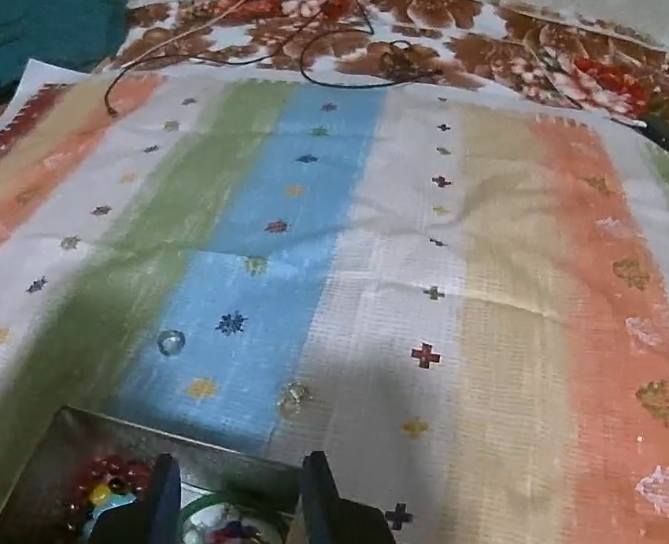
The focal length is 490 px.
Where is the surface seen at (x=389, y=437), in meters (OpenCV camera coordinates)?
(0.035, 0.096, 0.276)

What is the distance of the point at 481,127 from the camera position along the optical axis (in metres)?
0.570

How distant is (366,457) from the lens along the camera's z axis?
10.51 inches

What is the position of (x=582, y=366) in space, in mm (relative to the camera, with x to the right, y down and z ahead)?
(183, 60, 316)

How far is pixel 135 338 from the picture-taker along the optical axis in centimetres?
33.0

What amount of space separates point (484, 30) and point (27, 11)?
889 mm

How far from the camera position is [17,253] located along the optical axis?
1.318 ft

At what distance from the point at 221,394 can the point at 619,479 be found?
0.272 meters

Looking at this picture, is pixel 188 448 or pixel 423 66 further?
pixel 423 66

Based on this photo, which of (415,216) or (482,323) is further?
(415,216)

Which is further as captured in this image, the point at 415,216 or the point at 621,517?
the point at 415,216

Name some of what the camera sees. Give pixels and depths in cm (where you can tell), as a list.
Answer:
- green bangle (197,506)
- pale ring (293,395)
- metal tray (61,462): 21.5 cm
- red bead bracelet (101,480)
- clear ring (171,340)
- striped cloth (526,312): 34.9 cm

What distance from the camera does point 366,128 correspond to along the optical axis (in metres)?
0.553

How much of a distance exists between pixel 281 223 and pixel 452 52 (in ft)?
1.672

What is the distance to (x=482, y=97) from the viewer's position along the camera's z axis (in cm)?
64.2

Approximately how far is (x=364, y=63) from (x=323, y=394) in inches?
22.95

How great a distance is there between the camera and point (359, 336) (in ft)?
1.089

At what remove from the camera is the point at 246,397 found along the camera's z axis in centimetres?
29.9
